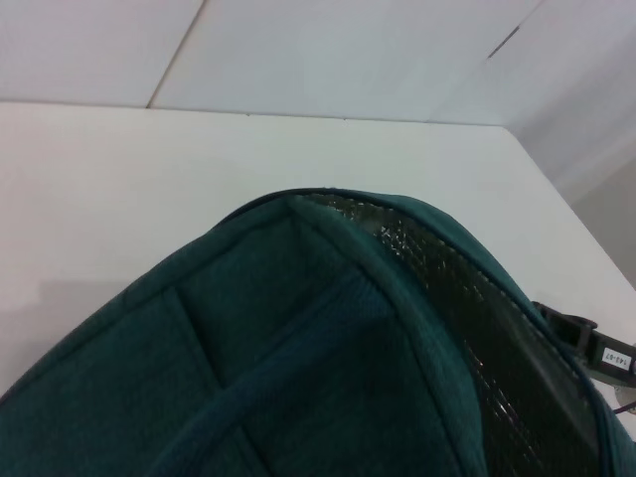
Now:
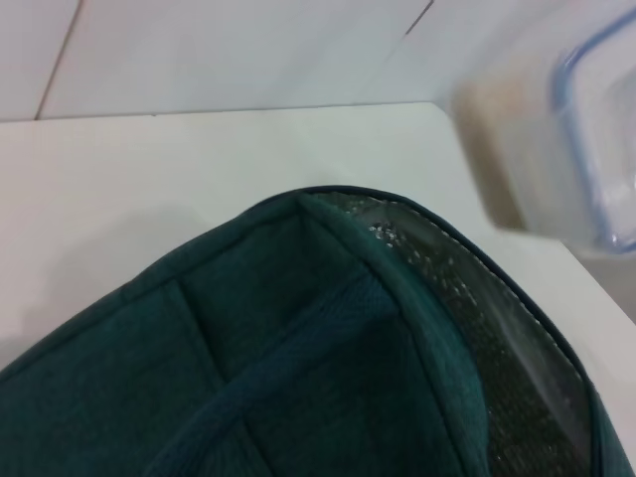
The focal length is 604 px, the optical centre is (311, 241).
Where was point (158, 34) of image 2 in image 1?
[265, 39]
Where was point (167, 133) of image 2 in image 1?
[257, 132]
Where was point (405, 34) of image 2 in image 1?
[488, 57]
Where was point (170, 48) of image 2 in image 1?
[273, 52]
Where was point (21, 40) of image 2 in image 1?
[148, 34]
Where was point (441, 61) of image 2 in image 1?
[519, 86]
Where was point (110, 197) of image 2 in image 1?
[206, 185]
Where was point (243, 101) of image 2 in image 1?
[328, 109]
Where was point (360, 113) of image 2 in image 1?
[434, 131]
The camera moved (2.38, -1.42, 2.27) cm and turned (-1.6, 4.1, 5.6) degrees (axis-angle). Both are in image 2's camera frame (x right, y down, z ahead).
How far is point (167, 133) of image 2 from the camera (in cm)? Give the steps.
Match in image 1: (257, 132)
Lens distortion: small
Corrected for the turn = (257, 132) rotated by (1.6, -4.1, -5.6) degrees = (201, 121)
Disparity in x = 201 − 167 = 34 px
Pixels from centre = 201 − 311 = -110 px
Depth = (focal length × move right − pixels from centre × move ahead) ÷ disparity = (604 × 2.38 − (-110) × 2.27) ÷ 34 = (1437.52 − (-249.7)) ÷ 34 = 1687.22 ÷ 34 = 49.6 cm
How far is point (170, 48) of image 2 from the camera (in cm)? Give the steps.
Match in image 1: (273, 52)
Lens distortion: small
Corrected for the turn = (273, 52) rotated by (1.6, -4.1, -5.6) degrees = (209, 39)
Disparity in x = 209 − 170 = 39 px
Pixels from centre = 209 − 311 = -102 px
Depth = (focal length × move right − pixels from centre × move ahead) ÷ disparity = (604 × 2.38 − (-102) × 2.27) ÷ 39 = (1437.52 − (-231.54)) ÷ 39 = 1669.06 ÷ 39 = 42.8 cm
